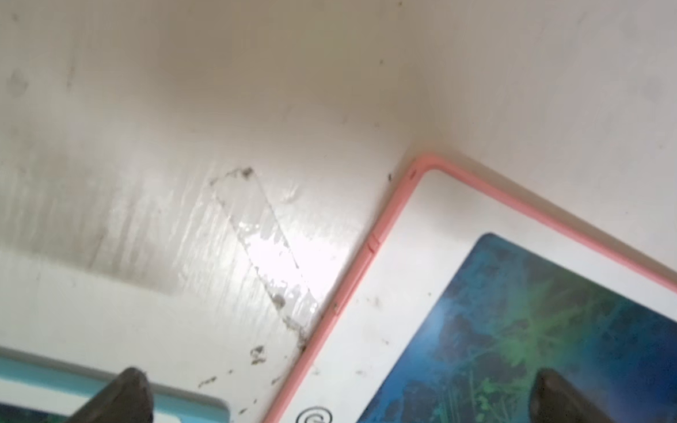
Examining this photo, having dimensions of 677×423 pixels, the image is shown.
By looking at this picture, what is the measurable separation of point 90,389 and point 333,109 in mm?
110

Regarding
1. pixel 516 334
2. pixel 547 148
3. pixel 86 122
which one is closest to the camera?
pixel 86 122

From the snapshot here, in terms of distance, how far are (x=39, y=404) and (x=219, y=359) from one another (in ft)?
0.176

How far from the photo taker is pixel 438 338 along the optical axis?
0.140 meters

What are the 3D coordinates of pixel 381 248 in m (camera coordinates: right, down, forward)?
(0.013, 0.010, 0.121)

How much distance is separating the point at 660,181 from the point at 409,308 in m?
0.090

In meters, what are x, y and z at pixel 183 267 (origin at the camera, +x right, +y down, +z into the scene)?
(-0.045, 0.015, 0.114)

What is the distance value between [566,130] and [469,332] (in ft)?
0.236

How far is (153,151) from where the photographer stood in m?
0.098

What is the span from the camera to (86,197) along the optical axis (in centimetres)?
10.1

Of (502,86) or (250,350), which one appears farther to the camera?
(250,350)

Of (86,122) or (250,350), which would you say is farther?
(250,350)

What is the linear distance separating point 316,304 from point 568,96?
95mm

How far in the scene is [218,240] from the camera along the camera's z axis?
0.112 m

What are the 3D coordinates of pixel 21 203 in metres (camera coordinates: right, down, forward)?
(-0.081, -0.002, 0.099)

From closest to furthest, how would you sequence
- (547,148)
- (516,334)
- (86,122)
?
1. (86,122)
2. (547,148)
3. (516,334)

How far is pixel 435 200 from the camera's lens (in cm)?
11.7

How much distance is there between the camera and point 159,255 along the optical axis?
11.2 cm

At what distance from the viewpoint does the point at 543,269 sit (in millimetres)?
134

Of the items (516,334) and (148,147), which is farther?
(516,334)

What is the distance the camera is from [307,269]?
12.1 centimetres

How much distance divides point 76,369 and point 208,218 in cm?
6.4

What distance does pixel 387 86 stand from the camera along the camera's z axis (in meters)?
0.100
